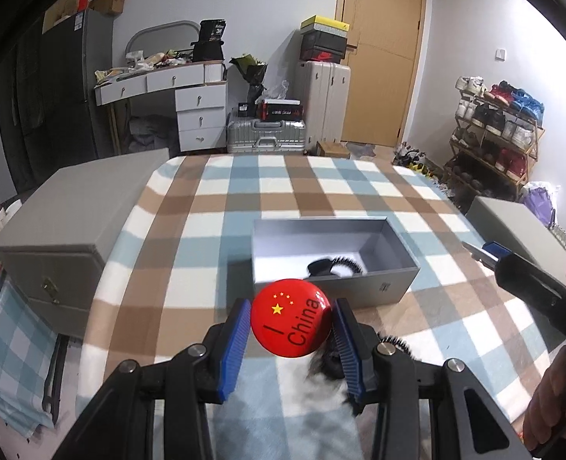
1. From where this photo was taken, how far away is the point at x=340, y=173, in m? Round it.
about 0.56 meters
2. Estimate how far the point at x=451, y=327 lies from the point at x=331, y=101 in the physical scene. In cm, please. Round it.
about 160 centimeters
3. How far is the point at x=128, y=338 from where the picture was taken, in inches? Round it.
about 8 inches
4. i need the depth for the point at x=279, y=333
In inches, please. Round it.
about 4 inches
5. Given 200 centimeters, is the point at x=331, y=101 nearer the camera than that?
yes
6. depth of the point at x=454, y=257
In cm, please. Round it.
about 35 centimeters
